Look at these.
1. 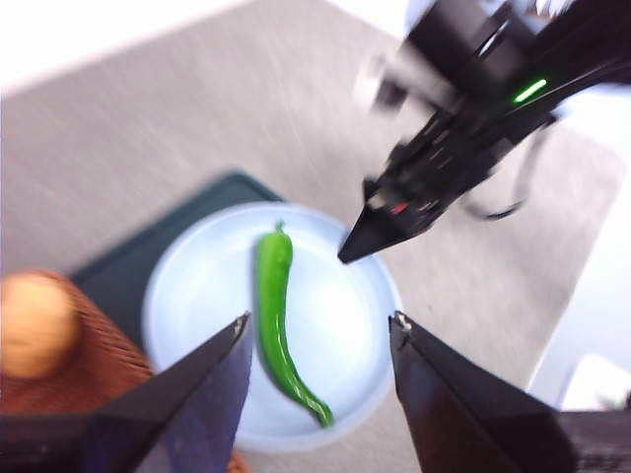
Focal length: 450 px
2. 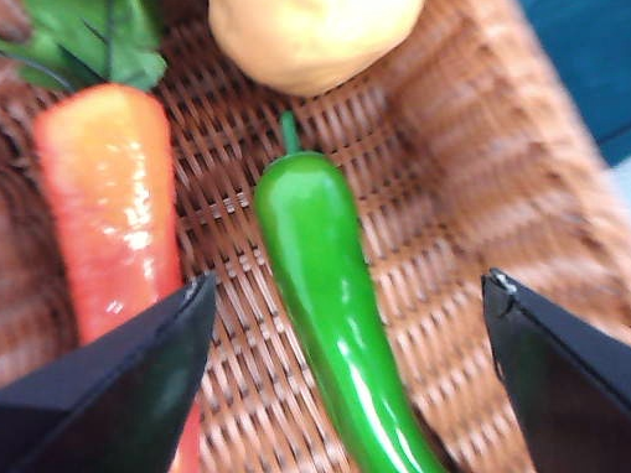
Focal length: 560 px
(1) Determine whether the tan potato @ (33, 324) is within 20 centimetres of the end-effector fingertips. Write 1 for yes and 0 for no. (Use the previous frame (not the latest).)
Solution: 0
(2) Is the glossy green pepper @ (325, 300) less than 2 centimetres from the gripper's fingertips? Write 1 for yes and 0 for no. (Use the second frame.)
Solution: 0
